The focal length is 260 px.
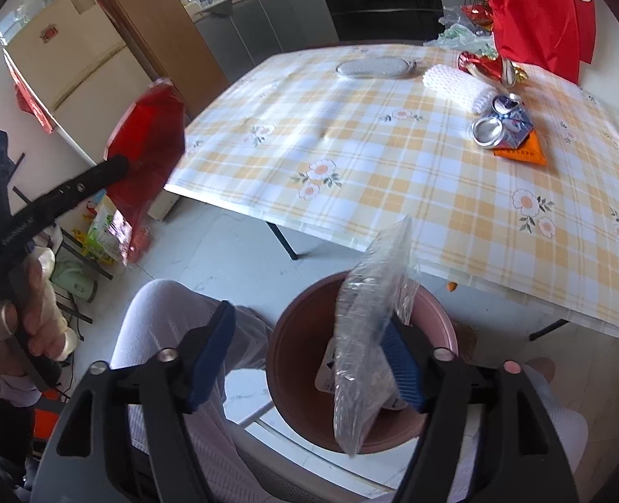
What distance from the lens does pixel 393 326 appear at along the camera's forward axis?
3.97 inches

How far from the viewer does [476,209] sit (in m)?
0.231

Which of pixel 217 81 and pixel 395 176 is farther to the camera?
pixel 217 81

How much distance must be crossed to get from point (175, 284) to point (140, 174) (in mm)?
249

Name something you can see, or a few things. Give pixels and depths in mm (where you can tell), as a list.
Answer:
- crushed blue can [502,126]: 225 mm
- orange packet [521,151]
- checked tablecloth [388,162]: 297 mm
- crumpled clear plastic bag [367,340]
- pink bin [288,336]: 361 mm
- white knitted cloth [459,85]: 286 mm

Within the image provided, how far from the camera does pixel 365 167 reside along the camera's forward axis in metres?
0.303

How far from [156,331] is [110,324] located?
116.4cm

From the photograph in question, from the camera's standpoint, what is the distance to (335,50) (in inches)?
21.68

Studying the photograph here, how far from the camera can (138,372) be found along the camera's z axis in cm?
6.7

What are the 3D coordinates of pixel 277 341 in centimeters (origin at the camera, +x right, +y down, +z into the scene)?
(-4.4, 12.7, 34.5)

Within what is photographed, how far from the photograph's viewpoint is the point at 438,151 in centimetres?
28.0

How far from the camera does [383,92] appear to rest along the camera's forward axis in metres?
0.376

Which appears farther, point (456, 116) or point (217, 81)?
point (217, 81)

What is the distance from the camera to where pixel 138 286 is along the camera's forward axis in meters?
1.057

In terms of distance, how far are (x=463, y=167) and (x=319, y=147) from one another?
201mm

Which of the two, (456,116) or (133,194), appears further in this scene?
(456,116)

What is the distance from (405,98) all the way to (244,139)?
11.69 inches

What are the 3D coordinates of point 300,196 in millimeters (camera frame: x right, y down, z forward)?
(-11, -68, 313)
